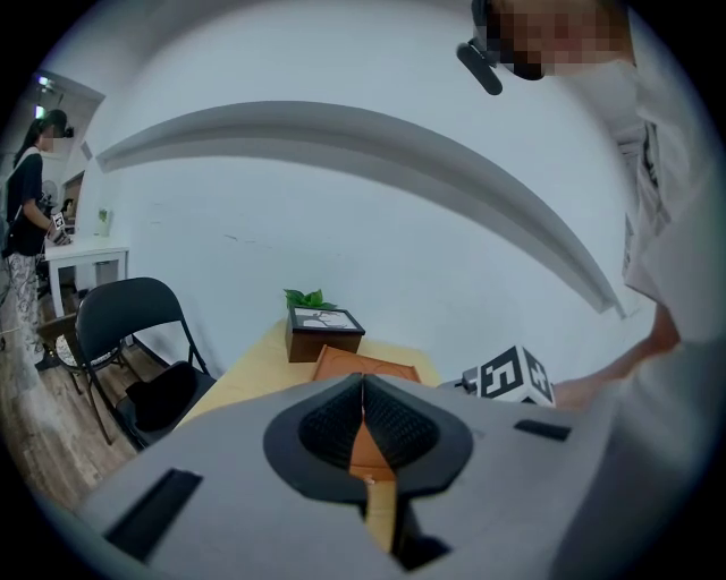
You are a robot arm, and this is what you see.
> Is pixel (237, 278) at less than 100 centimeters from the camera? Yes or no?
Yes
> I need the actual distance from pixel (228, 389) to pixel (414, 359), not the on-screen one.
60.1 centimeters
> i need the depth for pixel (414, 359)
62.8 centimeters
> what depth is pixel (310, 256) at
62.6 centimeters
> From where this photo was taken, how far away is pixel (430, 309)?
67.2 centimeters
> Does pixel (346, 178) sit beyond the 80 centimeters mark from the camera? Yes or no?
No
